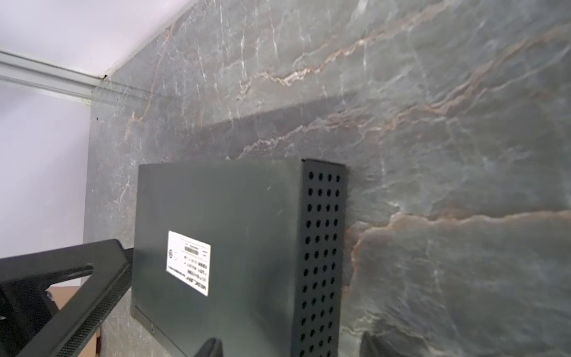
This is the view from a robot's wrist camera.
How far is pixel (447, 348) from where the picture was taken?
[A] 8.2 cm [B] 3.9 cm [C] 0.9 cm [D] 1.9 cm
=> [A] 8.2 cm
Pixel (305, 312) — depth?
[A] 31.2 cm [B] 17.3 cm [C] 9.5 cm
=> [C] 9.5 cm
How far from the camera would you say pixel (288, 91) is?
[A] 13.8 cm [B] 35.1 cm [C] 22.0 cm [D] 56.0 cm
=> [A] 13.8 cm
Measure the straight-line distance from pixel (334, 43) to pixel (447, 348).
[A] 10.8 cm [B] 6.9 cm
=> [A] 10.8 cm
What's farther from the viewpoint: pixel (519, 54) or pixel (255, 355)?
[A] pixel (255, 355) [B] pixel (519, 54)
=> [A] pixel (255, 355)
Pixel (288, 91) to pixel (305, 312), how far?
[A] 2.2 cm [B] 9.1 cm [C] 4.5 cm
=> [B] 9.1 cm
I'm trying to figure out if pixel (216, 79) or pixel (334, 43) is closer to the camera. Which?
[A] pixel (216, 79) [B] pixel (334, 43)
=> [B] pixel (334, 43)
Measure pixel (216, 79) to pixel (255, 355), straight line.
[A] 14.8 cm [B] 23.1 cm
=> [A] 14.8 cm
